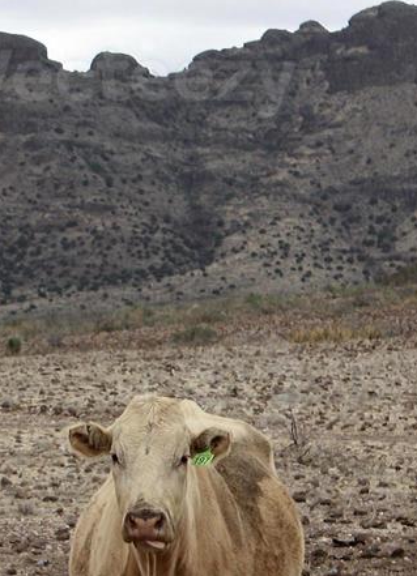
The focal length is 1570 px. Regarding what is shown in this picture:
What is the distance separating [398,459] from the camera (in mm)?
17624

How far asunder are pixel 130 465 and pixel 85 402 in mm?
17444

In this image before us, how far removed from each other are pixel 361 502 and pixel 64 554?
344 cm

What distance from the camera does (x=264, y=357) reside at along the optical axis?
33.3 meters

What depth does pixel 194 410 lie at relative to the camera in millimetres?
8701

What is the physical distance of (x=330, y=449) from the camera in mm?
18438

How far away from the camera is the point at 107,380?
29039mm

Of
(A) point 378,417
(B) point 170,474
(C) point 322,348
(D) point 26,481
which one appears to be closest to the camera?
(B) point 170,474

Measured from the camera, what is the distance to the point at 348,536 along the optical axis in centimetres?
1357

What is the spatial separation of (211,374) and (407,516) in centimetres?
1531

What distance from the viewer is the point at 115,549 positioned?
24.8 feet

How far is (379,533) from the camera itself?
13687 mm

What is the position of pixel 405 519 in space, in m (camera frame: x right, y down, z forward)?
(1.78, 2.08, 14.05)

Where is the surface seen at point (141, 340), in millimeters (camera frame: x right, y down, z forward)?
(-1712, 1343, 40326)

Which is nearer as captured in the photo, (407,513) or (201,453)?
(201,453)

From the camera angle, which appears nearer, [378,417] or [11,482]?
[11,482]

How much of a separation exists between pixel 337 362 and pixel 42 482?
1479cm

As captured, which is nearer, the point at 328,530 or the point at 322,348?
the point at 328,530

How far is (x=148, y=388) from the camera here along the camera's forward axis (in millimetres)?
27334

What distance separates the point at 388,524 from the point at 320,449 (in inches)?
173

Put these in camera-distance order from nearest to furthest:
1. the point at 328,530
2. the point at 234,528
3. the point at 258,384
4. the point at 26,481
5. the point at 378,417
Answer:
the point at 234,528 → the point at 328,530 → the point at 26,481 → the point at 378,417 → the point at 258,384

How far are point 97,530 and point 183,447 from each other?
45.3 inches

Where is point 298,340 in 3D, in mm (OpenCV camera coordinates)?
(2147, 1248, 37458)
